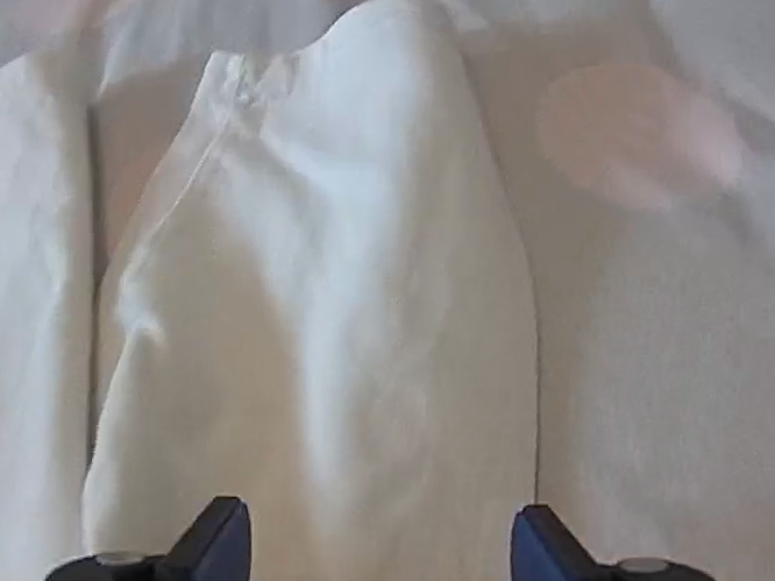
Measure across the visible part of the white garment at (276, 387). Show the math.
Actual size ≈ 12.5 cm
Opposite edges: (97, 387), (538, 387)
Apparent size = 538 - 97 = 441 px
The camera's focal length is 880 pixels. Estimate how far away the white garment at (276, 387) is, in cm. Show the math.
Depth = focal length * actual size / apparent size = 880 * 12.5 / 441 = 24.9 cm
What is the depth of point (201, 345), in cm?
25.0
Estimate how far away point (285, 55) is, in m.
0.331
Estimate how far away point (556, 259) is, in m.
0.255
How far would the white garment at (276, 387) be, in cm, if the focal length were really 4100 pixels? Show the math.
Depth = focal length * actual size / apparent size = 4100 * 12.5 / 441 = 116.2 cm
